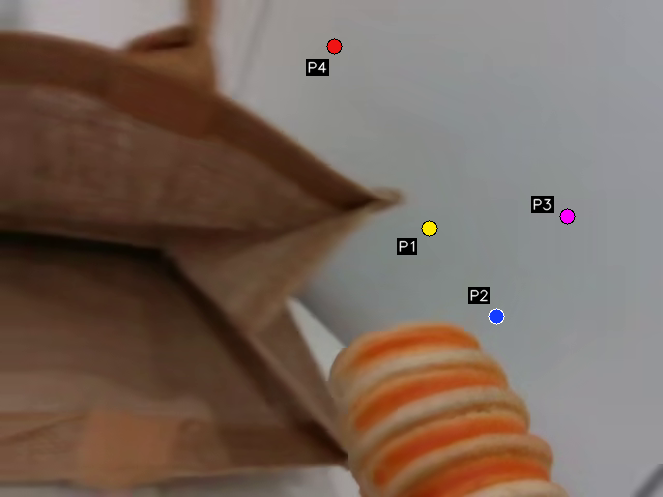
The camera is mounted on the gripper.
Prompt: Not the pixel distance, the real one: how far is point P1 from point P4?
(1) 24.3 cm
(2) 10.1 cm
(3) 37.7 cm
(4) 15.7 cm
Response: 4

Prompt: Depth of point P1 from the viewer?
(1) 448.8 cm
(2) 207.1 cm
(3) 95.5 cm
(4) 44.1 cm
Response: 4

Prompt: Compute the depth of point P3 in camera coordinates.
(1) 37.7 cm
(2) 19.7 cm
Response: 1

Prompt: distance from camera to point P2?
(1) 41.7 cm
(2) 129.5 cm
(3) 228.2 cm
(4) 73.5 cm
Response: 1

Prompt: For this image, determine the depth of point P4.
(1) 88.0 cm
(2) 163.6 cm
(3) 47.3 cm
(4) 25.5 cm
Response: 3

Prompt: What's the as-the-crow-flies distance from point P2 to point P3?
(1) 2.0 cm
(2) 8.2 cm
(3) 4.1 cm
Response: 2

